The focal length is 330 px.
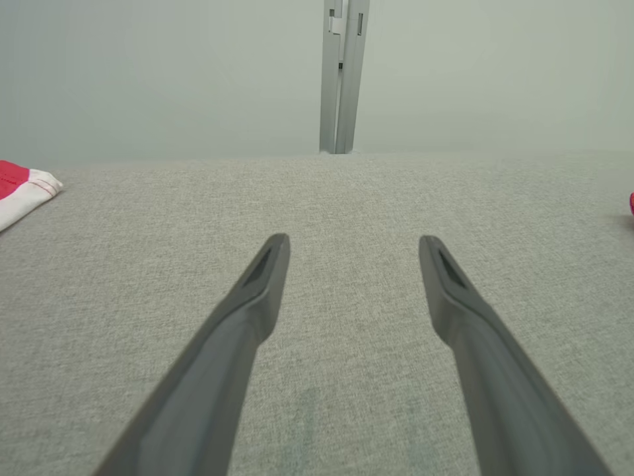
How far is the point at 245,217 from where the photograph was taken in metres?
0.260

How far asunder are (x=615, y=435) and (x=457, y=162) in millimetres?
309

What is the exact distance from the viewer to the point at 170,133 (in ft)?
2.045

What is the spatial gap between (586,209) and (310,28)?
510 mm

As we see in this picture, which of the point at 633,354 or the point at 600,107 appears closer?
the point at 633,354

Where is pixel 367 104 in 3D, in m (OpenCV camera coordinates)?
(0.105, -0.276, 0.652)

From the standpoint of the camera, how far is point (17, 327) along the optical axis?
17.9 centimetres

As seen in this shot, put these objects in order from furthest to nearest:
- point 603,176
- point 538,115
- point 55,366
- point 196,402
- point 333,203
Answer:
point 538,115
point 603,176
point 333,203
point 55,366
point 196,402

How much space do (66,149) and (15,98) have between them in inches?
4.15

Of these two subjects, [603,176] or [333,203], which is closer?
[333,203]

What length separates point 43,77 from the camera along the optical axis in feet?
1.752

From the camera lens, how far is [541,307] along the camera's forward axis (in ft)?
0.640

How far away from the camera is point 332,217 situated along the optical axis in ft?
0.861

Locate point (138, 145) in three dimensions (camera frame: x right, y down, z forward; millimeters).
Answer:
(-336, -175, 626)

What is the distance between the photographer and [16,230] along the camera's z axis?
0.801ft

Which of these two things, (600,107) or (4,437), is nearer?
(4,437)

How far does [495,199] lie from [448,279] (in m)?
0.260

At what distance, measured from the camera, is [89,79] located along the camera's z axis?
0.547m

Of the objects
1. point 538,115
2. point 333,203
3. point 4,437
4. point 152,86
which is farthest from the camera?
point 538,115

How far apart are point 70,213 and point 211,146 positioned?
0.420 metres

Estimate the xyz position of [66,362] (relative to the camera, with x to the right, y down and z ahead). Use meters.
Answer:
(-0.122, 0.061, 0.164)

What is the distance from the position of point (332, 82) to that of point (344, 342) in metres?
0.565

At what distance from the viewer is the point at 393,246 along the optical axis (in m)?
0.235
